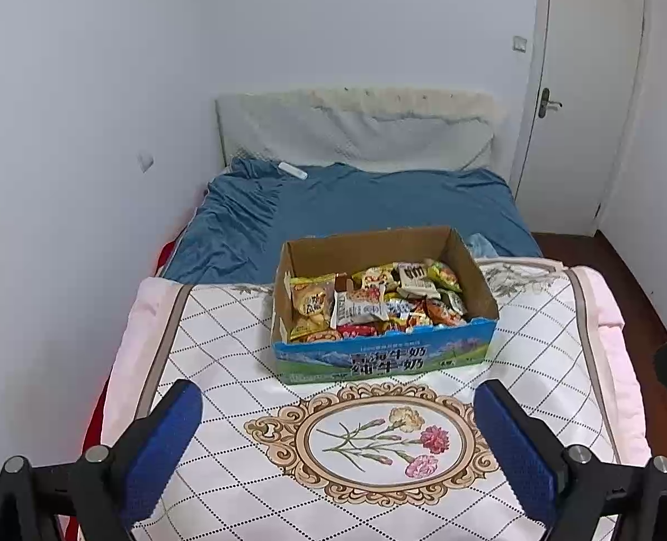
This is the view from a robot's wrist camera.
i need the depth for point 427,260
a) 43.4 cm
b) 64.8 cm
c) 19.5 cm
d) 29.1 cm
b)
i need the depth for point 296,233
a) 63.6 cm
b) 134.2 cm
b)
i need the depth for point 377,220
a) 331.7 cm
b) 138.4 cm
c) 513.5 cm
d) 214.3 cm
b)
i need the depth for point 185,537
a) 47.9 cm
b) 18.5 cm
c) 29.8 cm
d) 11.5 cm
c)
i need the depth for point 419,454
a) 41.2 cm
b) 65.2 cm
a)
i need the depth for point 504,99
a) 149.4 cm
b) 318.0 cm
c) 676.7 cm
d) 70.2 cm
a)
